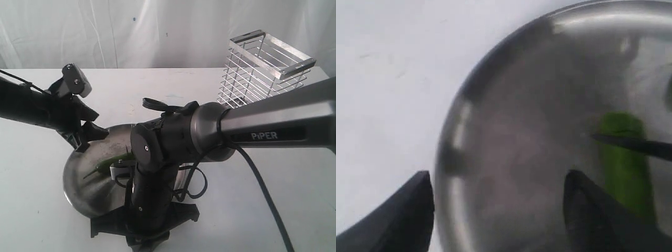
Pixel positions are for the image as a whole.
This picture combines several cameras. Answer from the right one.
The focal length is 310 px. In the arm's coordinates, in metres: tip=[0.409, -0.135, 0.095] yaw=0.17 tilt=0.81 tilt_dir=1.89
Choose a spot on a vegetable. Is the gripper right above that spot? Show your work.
Vegetable: pixel (623, 162)
Going straight down, the gripper lands at: (516, 215)
Gap right in the image ≈ 0.066 m
Gap up in the image ≈ 0.029 m
Image right, in the arm's axes = (cos(yaw), sin(yaw)) = (cos(0.17), sin(0.17)) = (0.986, 0.169)
Image up, in the arm's axes = (-sin(yaw), cos(yaw)) = (-0.169, 0.986)
Move = gap right × image right + gap up × image up = 0.066 × (0.986, 0.169) + 0.029 × (-0.169, 0.986) = (0.060, 0.040) m
New position = tip + move = (0.409, -0.135) + (0.060, 0.040) = (0.469, -0.095) m
Distance to move = √(0.060² + 0.040²) = 0.072 m
Lined up (within 0.02 m)? 0.072 ≥ 0.02, so no
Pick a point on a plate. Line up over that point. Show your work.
Plate: pixel (513, 131)
Going straight down, the gripper lands at: (516, 215)
Gap right in the image ≈ 0.001 m
Gap up in the image ≈ 0.053 m
Image right, in the arm's axes = (cos(yaw), sin(yaw)) = (cos(0.17), sin(0.17)) = (0.986, 0.169)
Image up, in the arm's axes = (-sin(yaw), cos(yaw)) = (-0.169, 0.986)
Move = gap right × image right + gap up × image up = 0.001 × (0.986, 0.169) + 0.053 × (-0.169, 0.986) = (-0.008, 0.052) m
New position = tip + move = (0.409, -0.135) + (-0.008, 0.052) = (0.401, -0.083) m
Distance to move = √((-0.008)² + 0.052²) = 0.053 m
Lined up to begin with (within 0.02 m)? 0.053 ≥ 0.02, so no
